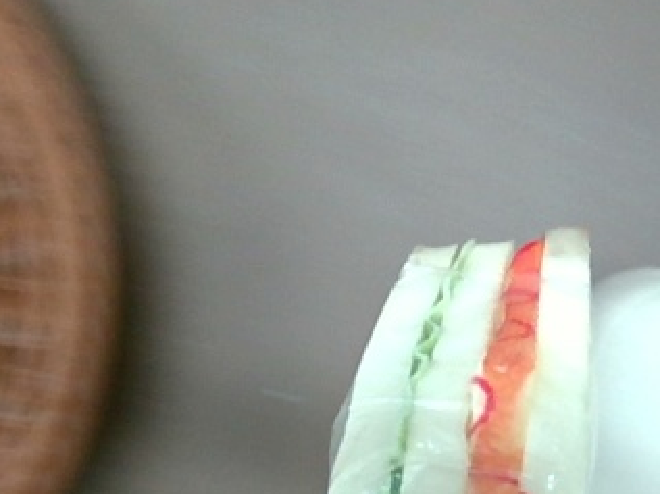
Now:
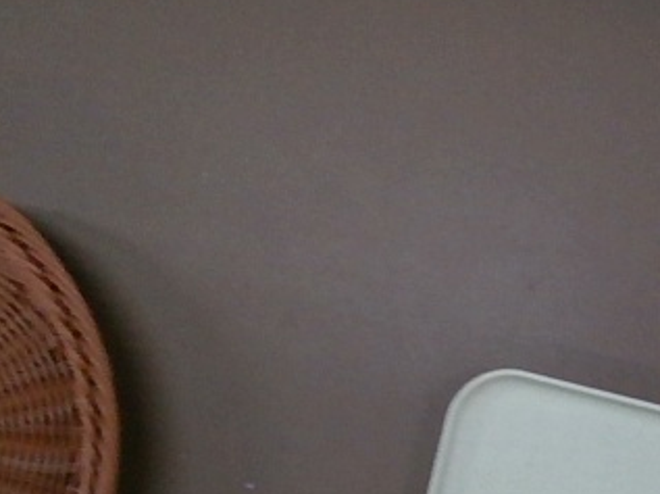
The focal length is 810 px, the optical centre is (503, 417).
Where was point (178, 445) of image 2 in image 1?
[190, 324]
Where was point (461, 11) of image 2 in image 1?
out of view
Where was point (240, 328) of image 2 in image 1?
[296, 167]
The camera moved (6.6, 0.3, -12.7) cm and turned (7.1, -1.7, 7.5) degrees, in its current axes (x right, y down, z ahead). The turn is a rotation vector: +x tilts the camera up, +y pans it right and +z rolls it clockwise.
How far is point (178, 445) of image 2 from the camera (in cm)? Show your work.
Match in image 1: (190, 324)
Lens distortion: small
Without the rotation = (190, 324) rotated by (-7.1, 1.7, -7.5) degrees = (216, 464)
Shift in x = 216 − 178 = 38 px
Pixels from centre = 216 − 503 = -287 px
Depth = (focal length × move right − pixels from centre × move ahead) / shift = (810 × 6.6 − (-287) × (-12.7)) / 38 = (5346 − 3644.9) / 38 = 1701.1 / 38 = 44.8 cm
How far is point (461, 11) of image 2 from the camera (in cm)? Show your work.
Match in image 1: out of view, so can't triangulate
Estimated depth ≈ 43.7 cm
